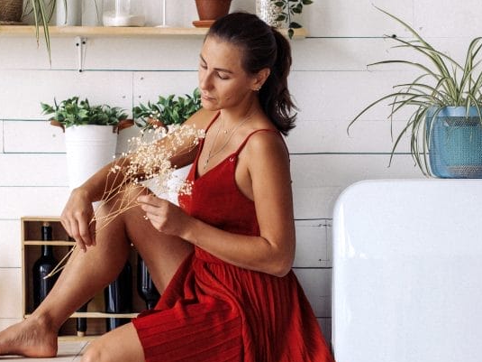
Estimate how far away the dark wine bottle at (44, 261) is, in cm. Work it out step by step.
Edges: (43, 224), (43, 301)
Real size ≈ 19.2 cm
Apparent size = 301 − 224 = 77 px
Focal length ≈ 1100 px
Depth = focal length × real size ÷ apparent size = 1100 × 19.2 ÷ 77 = 274.3 cm
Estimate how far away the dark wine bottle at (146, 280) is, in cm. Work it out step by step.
Edges: (137, 257), (157, 302)
Real size ≈ 12.2 cm
Apparent size = √((157 − 137)² + (302 − 257)²) = 49 px
Depth = focal length × real size ÷ apparent size = 1100 × 12.2 ÷ 49 = 273.9 cm
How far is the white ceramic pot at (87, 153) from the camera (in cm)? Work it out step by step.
Edges: (74, 125), (74, 188)
Real size ≈ 15.6 cm
Apparent size = 188 − 125 = 63 px
Depth = focal length × real size ÷ apparent size = 1100 × 15.6 ÷ 63 = 272.4 cm
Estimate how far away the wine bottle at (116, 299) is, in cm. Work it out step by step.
Edges: (126, 261), (125, 322)
Real size ≈ 15.0 cm
Apparent size = √((126 − 125)² + (322 − 261)²) = 61 px
Depth = focal length × real size ÷ apparent size = 1100 × 15.0 ÷ 61 = 270.5 cm
